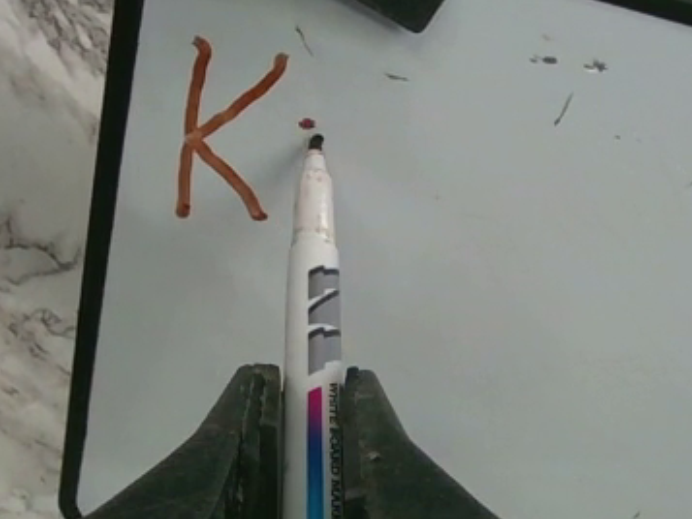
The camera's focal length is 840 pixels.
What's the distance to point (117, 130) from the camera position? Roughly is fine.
About 19 cm.
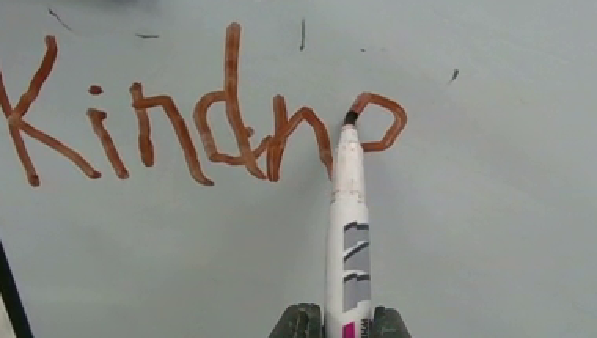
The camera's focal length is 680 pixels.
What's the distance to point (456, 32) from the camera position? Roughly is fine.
About 17 cm.
